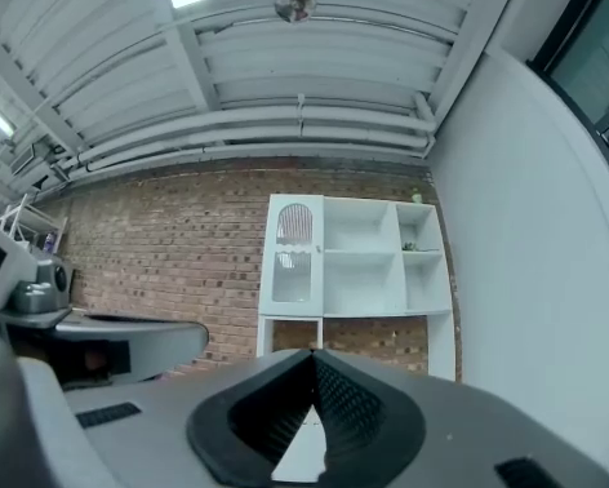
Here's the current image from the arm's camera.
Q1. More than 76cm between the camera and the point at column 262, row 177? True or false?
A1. true

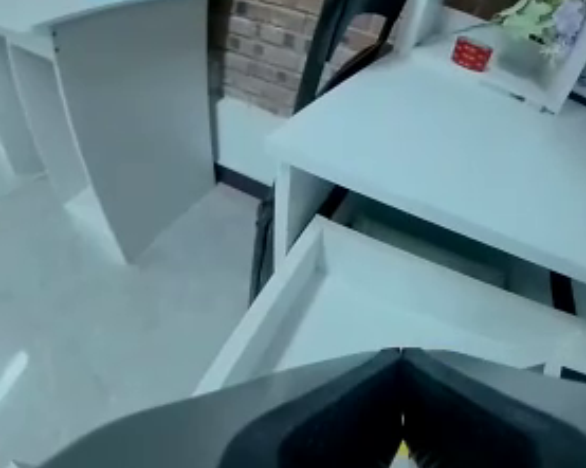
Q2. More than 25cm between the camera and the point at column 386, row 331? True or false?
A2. true

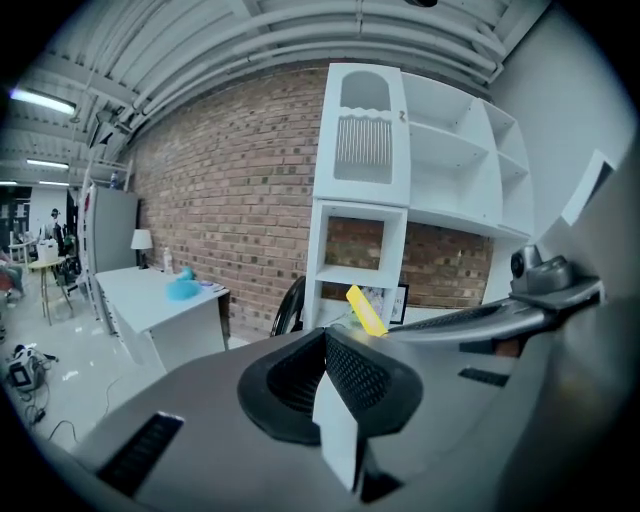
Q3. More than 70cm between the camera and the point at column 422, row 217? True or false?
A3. false

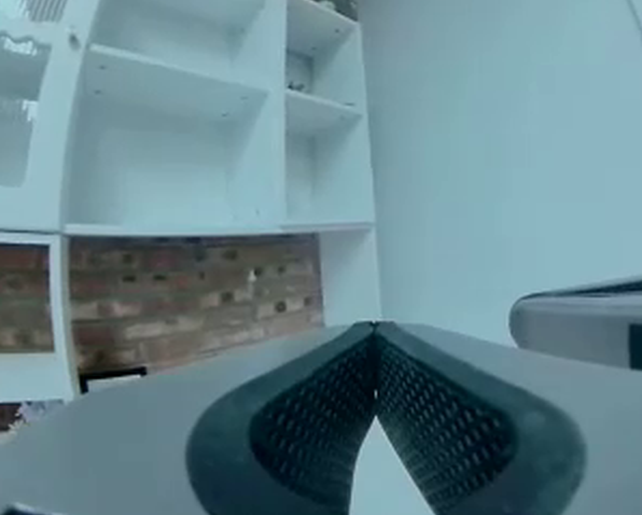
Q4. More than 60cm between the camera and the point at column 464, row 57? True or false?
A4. true

